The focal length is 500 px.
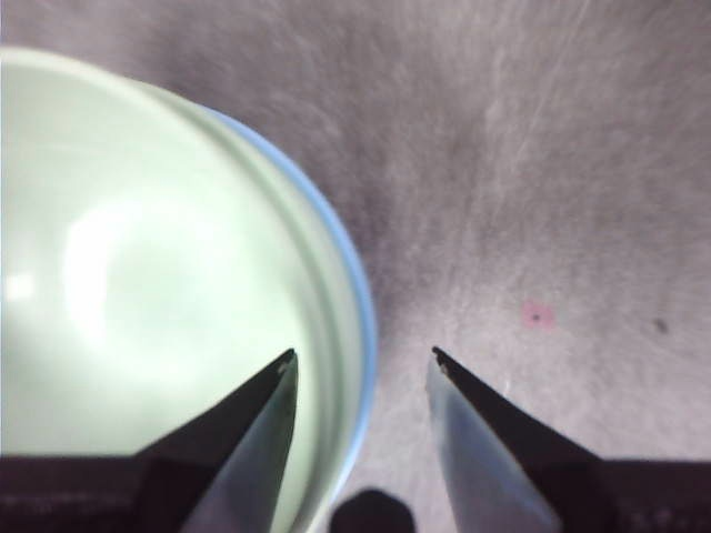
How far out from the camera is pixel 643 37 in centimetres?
15.5

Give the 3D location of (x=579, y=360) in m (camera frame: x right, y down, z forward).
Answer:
(0.072, 0.032, 0.168)

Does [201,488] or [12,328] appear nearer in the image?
[201,488]

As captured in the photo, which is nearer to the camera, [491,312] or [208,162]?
[208,162]

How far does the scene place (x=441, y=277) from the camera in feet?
0.580

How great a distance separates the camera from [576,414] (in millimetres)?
170

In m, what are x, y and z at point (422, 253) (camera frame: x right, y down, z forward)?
(0.021, -0.004, 0.177)

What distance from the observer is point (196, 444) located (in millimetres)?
82

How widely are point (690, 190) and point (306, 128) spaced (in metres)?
0.128

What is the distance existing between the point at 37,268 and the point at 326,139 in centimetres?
11.2

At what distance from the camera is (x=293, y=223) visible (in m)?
0.138

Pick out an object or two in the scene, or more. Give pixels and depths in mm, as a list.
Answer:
- top green bowl (133, 278): 184 mm

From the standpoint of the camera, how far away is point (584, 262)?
0.165 metres

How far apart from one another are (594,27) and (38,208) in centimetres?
19.0

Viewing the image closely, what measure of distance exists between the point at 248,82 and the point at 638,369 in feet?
0.550

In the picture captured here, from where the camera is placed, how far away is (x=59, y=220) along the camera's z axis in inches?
6.85

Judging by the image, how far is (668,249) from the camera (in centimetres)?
15.9
